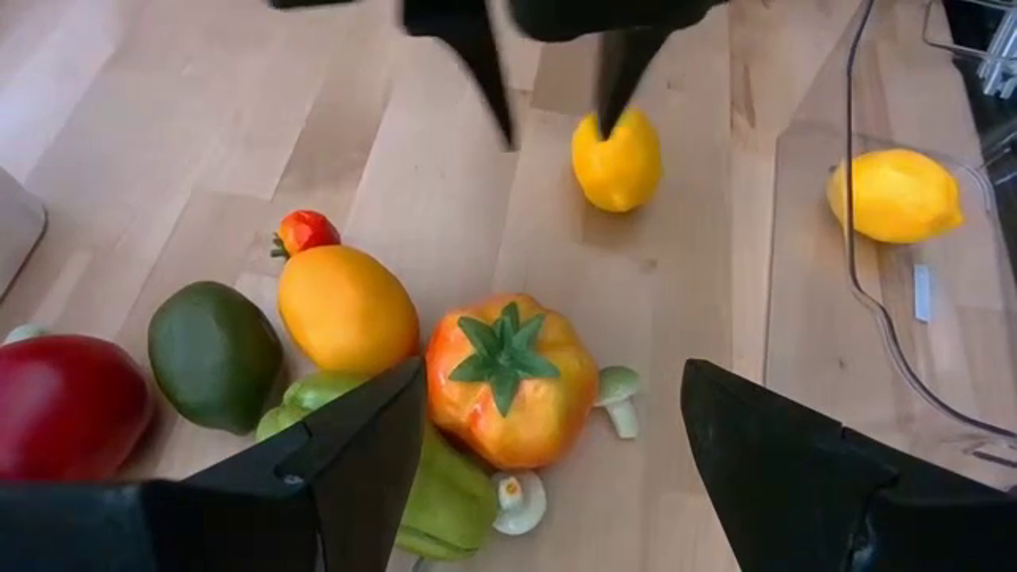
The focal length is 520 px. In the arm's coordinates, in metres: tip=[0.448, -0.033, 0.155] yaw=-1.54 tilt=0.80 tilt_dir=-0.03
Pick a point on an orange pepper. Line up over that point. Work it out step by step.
Orange pepper: pixel (509, 378)
Going straight down, the gripper lands at: (520, 459)
Offset right in the picture ≈ -0.006 m
Offset up in the picture ≈ 0.030 m
Picture right, in the arm's axes = (cos(yaw), sin(yaw)) = (cos(-1.54), sin(-1.54)) = (0.031, -1.000)
Picture up, in the arm's axes = (-sin(yaw), cos(yaw)) = (1.000, 0.031)
Move = offset right × picture right + offset up × picture up = -0.006 × (0.031, -1.000) + 0.030 × (1.000, 0.031) = (0.030, 0.007) m
Goal = tip + move = (0.448, -0.033) + (0.030, 0.007) = (0.478, -0.026) m
Length of the move = √(0.030² + 0.007²) = 0.031 m
Lined up already (within 0.02 m)? 0.031 ≥ 0.02, so no
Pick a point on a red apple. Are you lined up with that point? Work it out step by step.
Red apple: pixel (65, 404)
Going straight down, the gripper lands at: (520, 459)
Offset right in the picture ≈ -0.187 m
Offset up in the picture ≈ 0.019 m
Picture right, in the arm's axes = (cos(yaw), sin(yaw)) = (cos(-1.54), sin(-1.54)) = (0.031, -1.000)
Picture up, in the arm's axes = (-sin(yaw), cos(yaw)) = (1.000, 0.031)
Move = offset right × picture right + offset up × picture up = -0.187 × (0.031, -1.000) + 0.019 × (1.000, 0.031) = (0.013, 0.188) m
Goal = tip + move = (0.448, -0.033) + (0.013, 0.188) = (0.461, 0.155) m
Length of the move = √(0.013² + 0.188²) = 0.188 m
Lined up (within 0.02 m)? 0.188 ≥ 0.02, so no
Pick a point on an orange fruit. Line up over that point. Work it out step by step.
Orange fruit: pixel (345, 307)
Going straight down, the gripper lands at: (520, 459)
Offset right in the picture ≈ -0.079 m
Offset up in the picture ≈ 0.063 m
Picture right, in the arm's axes = (cos(yaw), sin(yaw)) = (cos(-1.54), sin(-1.54)) = (0.031, -1.000)
Picture up, in the arm's axes = (-sin(yaw), cos(yaw)) = (1.000, 0.031)
Move = offset right × picture right + offset up × picture up = -0.079 × (0.031, -1.000) + 0.063 × (1.000, 0.031) = (0.061, 0.081) m
Goal = tip + move = (0.448, -0.033) + (0.061, 0.081) = (0.509, 0.048) m
Length of the move = √(0.061² + 0.081²) = 0.101 m
Lined up already (within 0.02 m)? 0.101 ≥ 0.02, so no
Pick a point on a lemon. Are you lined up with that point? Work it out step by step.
Lemon: pixel (617, 159)
Going straight down, the gripper lands at: (520, 459)
Offset right in the picture ≈ 0.055 m
Offset up in the picture ≈ 0.160 m
Picture right, in the arm's axes = (cos(yaw), sin(yaw)) = (cos(-1.54), sin(-1.54)) = (0.031, -1.000)
Picture up, in the arm's axes = (-sin(yaw), cos(yaw)) = (1.000, 0.031)
Move = offset right × picture right + offset up × picture up = 0.055 × (0.031, -1.000) + 0.160 × (1.000, 0.031) = (0.162, -0.050) m
Goal = tip + move = (0.448, -0.033) + (0.162, -0.050) = (0.610, -0.083) m
Length of the move = √(0.162² + (-0.050)²) = 0.170 m
Lined up (within 0.02 m)? 0.170 ≥ 0.02, so no
